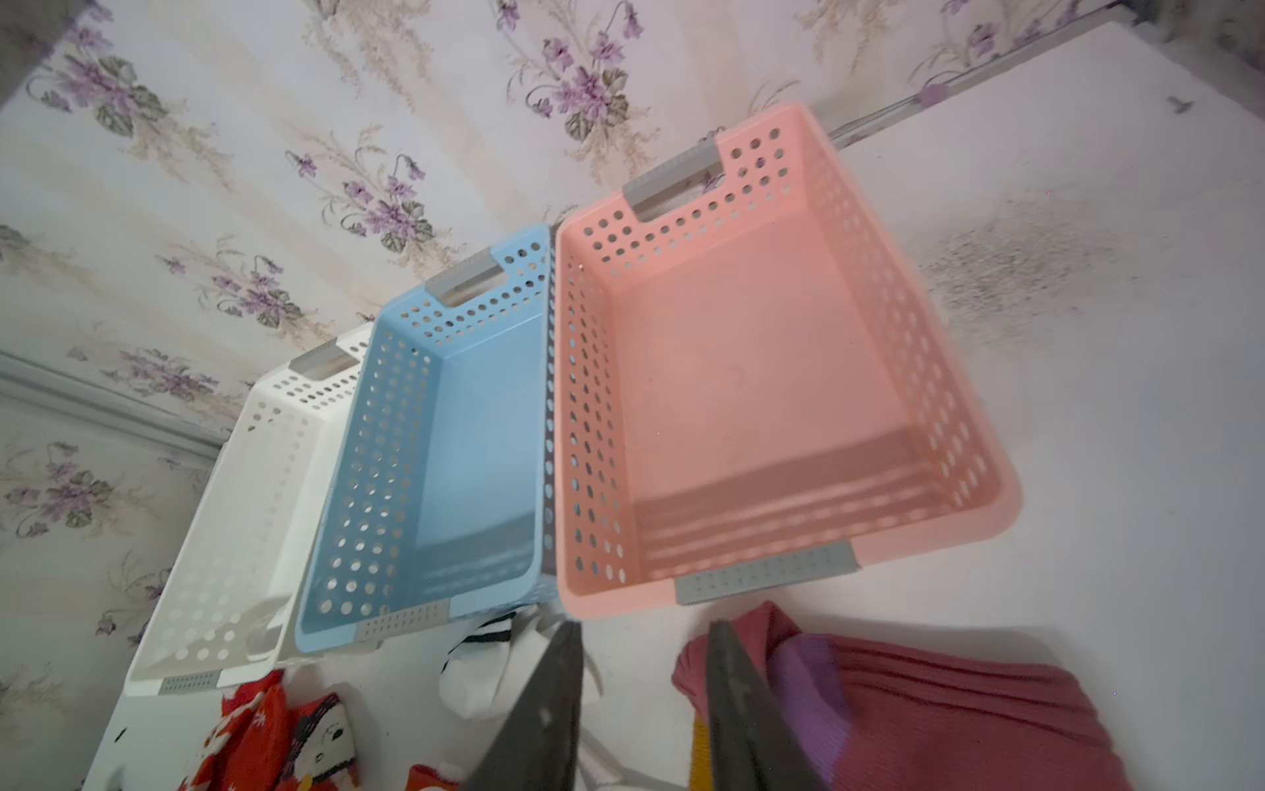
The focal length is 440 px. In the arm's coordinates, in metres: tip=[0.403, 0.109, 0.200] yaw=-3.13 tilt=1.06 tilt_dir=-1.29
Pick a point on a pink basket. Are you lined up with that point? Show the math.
Pink basket: pixel (775, 440)
Spot straight below the gripper: (781, 663)
Offset right in the image ≈ 0.009 m
Offset up in the image ≈ 0.123 m
Image right, in the arm's axes = (cos(yaw), sin(yaw)) = (cos(-3.13), sin(-3.13)) = (-1.000, -0.012)
Image up, in the arm's axes = (-sin(yaw), cos(yaw)) = (0.012, -1.000)
Move = offset right × image right + offset up × image up = 0.009 × (-1.000, -0.012) + 0.123 × (0.012, -1.000) = (-0.008, -0.123) m
Goal = tip + move = (0.403, 0.109) + (-0.008, -0.123) = (0.395, -0.014) m
Distance to move = √((-0.008)² + (-0.123)²) = 0.123 m
Lined up (within 0.02 m)? 0.123 ≥ 0.02, so no
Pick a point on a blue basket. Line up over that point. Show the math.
Blue basket: pixel (432, 548)
Spot straight below the gripper: (781, 663)
Offset right in the image ≈ -0.296 m
Offset up in the image ≈ 0.085 m
Image right, in the arm's axes = (cos(yaw), sin(yaw)) = (cos(-3.13), sin(-3.13)) = (-1.000, -0.012)
Image up, in the arm's axes = (-sin(yaw), cos(yaw)) = (0.012, -1.000)
Move = offset right × image right + offset up × image up = -0.296 × (-1.000, -0.012) + 0.085 × (0.012, -1.000) = (0.297, -0.081) m
Goal = tip + move = (0.403, 0.109) + (0.297, -0.081) = (0.700, 0.028) m
Distance to move = √(0.297² + (-0.081)²) = 0.308 m
Lined up before the move (within 0.02 m)? 0.308 ≥ 0.02, so no
